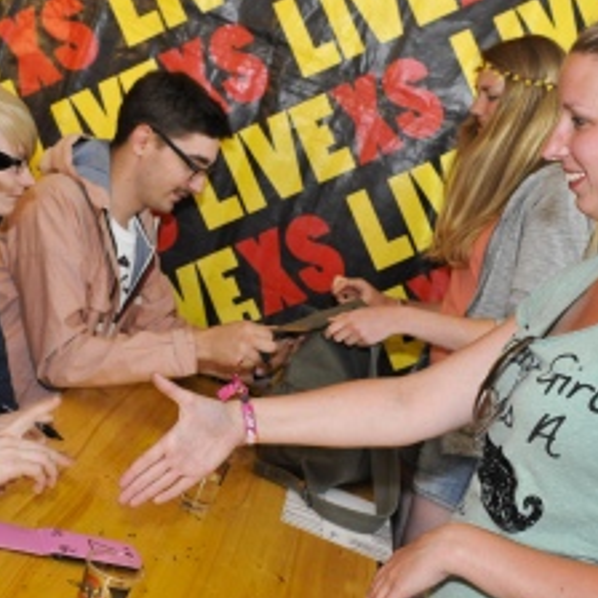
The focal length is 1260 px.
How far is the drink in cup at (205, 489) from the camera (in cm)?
238.3
